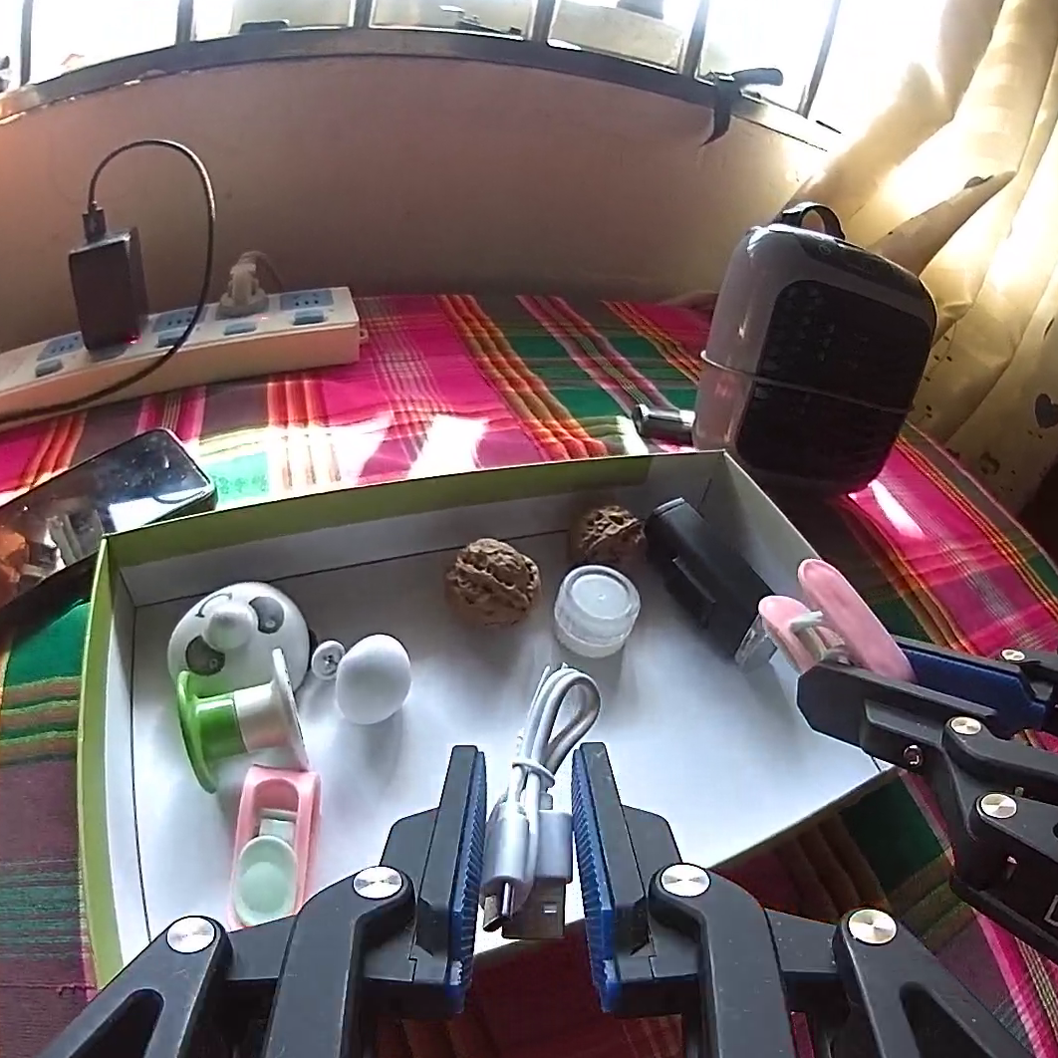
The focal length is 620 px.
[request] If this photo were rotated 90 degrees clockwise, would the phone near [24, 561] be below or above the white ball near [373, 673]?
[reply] above
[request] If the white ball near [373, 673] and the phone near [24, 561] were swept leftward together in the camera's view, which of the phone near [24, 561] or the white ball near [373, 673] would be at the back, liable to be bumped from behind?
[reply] the white ball
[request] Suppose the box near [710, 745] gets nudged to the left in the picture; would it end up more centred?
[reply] yes
